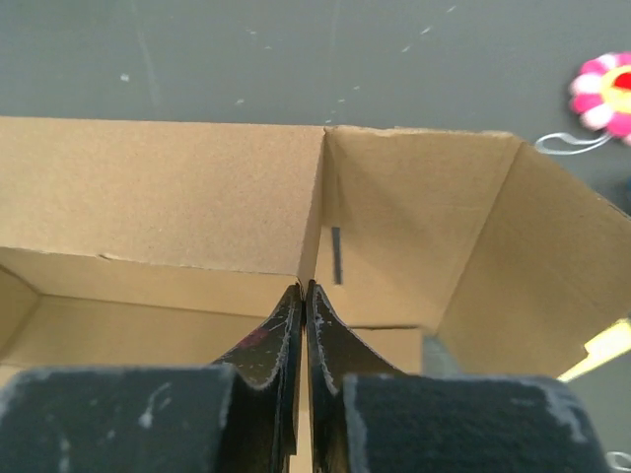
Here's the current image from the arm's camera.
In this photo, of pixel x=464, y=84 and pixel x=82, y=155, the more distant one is pixel x=464, y=84.
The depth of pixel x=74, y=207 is 149 mm.
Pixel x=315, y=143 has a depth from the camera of 163 mm.
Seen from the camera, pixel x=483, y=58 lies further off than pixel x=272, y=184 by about 153 mm.
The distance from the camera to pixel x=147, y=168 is 159 mm.
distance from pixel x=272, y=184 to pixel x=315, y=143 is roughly 29 mm
